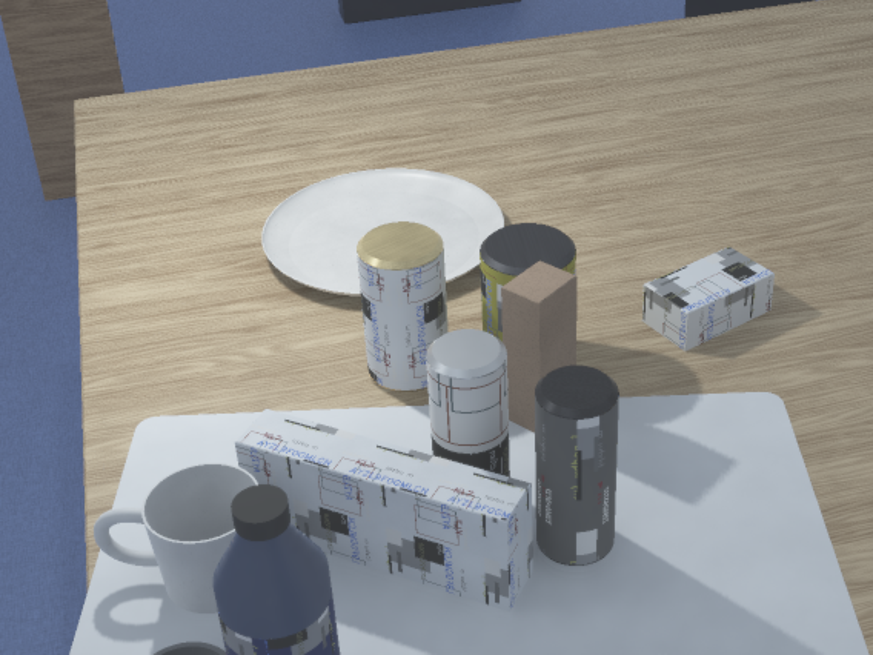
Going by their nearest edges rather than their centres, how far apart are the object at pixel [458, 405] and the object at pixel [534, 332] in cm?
5.9
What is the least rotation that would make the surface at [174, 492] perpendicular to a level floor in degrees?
4
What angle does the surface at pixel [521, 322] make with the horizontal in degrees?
90
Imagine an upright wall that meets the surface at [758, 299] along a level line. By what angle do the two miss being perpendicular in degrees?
90
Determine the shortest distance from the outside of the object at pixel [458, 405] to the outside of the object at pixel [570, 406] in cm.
2.9
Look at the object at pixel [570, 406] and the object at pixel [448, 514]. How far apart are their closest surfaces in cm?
1.4
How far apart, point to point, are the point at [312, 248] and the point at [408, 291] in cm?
25.6
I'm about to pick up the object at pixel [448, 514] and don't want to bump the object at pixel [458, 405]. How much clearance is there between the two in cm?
2.1
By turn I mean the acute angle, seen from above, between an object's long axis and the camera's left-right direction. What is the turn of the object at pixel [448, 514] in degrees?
26
